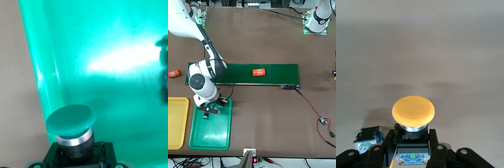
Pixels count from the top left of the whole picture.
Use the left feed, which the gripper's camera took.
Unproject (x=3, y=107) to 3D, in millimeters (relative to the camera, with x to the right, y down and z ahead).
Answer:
(-111, 32, 256)

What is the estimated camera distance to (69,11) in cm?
23.3

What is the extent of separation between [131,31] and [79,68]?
7.9 cm

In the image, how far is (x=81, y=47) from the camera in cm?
23.3

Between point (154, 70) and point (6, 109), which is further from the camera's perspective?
point (6, 109)

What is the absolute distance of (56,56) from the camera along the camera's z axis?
0.239 meters

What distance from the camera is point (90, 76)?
0.765ft

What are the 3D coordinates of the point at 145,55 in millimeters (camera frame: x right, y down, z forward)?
(76, -34, 220)

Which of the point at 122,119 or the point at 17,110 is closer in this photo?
the point at 122,119

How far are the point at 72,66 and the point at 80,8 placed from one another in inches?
2.90

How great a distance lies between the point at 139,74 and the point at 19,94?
161mm

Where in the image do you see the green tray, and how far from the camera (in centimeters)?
[99, 21], 22.7 centimeters

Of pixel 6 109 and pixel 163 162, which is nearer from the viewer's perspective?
pixel 163 162

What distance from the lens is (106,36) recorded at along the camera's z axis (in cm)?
22.7

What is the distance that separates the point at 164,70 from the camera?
0.705 ft

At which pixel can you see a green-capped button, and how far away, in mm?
[71,118], 139 mm

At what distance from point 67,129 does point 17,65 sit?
0.507 ft

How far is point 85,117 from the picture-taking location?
0.451ft

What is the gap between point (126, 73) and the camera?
0.737ft
